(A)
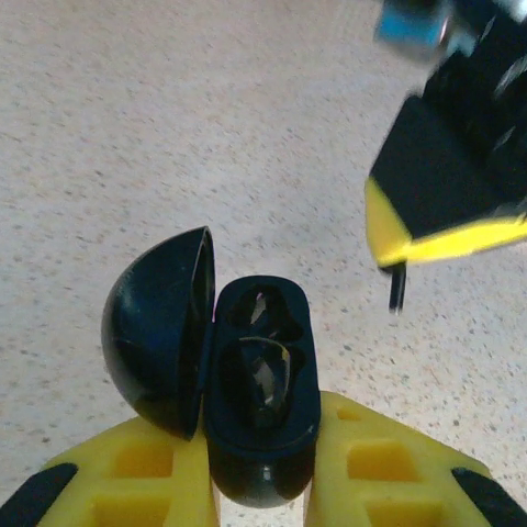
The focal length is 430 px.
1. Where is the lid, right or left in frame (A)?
Left
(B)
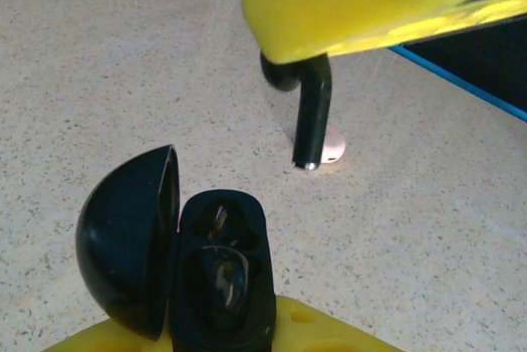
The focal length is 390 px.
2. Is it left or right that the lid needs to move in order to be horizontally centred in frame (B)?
Right
